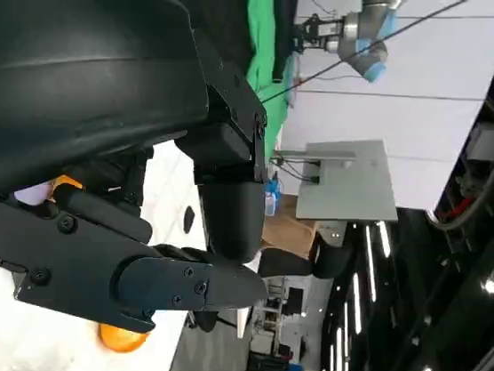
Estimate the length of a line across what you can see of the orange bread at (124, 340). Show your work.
True size ≈ 5.4 cm
Edges: (97, 335), (142, 344)
Size in pixels = √((142 − 97)² + (344 − 335)²) = 46 px
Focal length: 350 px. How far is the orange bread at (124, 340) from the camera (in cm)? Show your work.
Depth = focal length × true size ÷ size in pixels = 350 × 5.4 ÷ 46 = 41.1 cm
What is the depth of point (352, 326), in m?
5.522
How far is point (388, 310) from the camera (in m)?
4.770
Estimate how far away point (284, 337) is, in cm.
581.0
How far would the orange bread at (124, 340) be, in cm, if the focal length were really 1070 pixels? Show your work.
Depth = focal length × true size ÷ size in pixels = 1070 × 5.4 ÷ 46 = 125.6 cm
